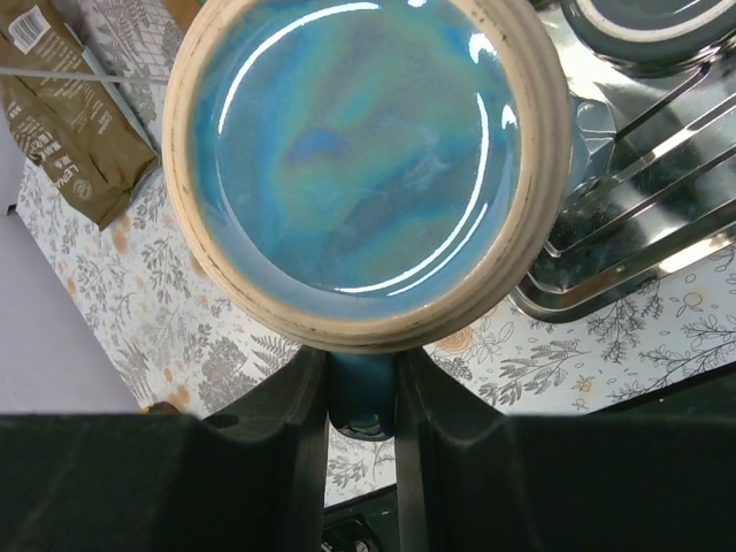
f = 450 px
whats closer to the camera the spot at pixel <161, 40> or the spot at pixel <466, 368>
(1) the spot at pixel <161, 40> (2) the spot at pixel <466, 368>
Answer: (2) the spot at pixel <466, 368>
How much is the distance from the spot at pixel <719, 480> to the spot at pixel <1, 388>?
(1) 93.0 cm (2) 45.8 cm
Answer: (1) 93.0 cm
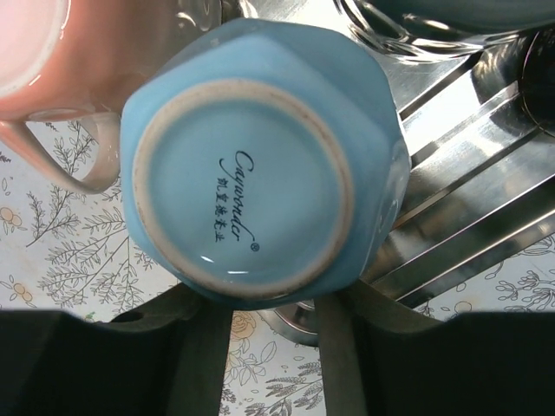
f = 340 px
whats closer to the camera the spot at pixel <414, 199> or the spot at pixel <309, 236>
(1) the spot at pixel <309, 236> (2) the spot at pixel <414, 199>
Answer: (1) the spot at pixel <309, 236>
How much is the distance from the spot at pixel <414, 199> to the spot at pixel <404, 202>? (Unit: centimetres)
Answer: 0.5 cm
